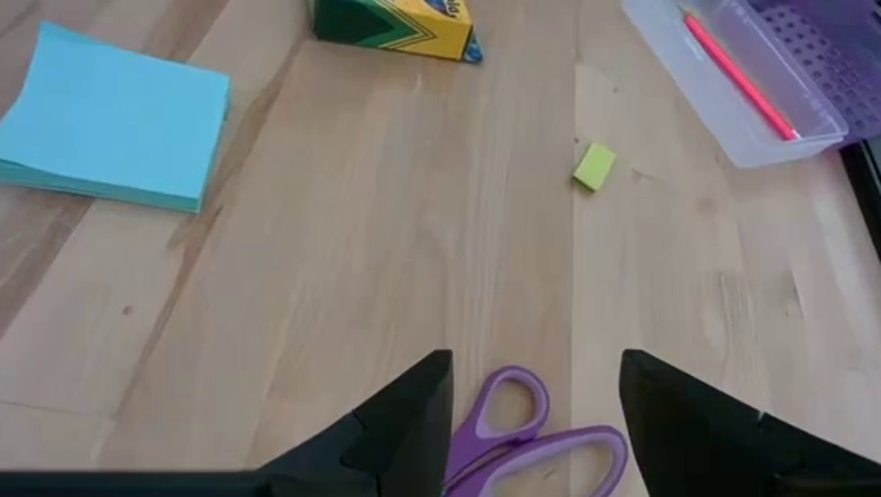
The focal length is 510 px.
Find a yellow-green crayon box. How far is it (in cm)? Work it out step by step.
Pixel: (408, 25)
Endpoints: (314, 31), (473, 31)
Apparent size = 473 − 314 = 159 px
True size ≈ 10.1 cm
Depth = focal length × true size ÷ apparent size = 510 × 10.1 ÷ 159 = 32.4 cm
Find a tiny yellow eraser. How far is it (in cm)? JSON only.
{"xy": [594, 168], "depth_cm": 34.2}
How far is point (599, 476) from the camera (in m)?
0.243
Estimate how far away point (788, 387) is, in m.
0.319
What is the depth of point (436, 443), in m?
0.087
